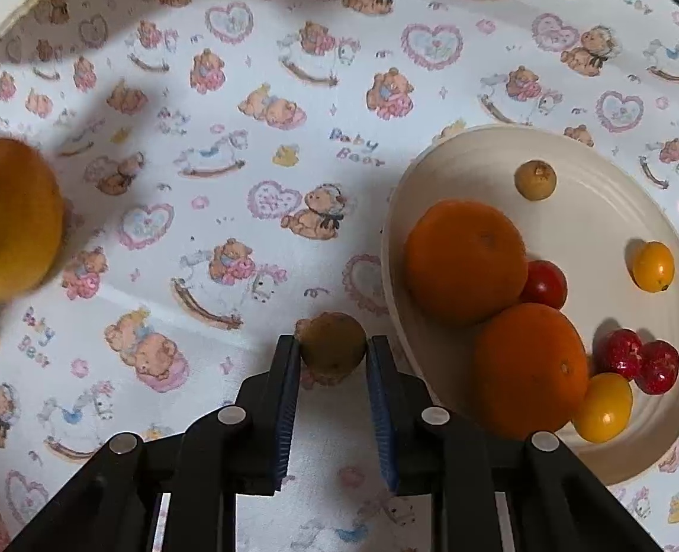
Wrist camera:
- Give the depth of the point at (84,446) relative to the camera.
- It's roughly 12.1cm from the lens.
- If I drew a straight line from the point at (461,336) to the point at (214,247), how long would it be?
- About 12.2cm, straight-line.
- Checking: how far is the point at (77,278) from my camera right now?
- I'd say 16.0cm.
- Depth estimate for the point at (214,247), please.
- Roughly 17.2cm from the viewpoint.
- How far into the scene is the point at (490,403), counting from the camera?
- About 10.6cm.
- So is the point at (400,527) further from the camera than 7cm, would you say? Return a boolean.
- true
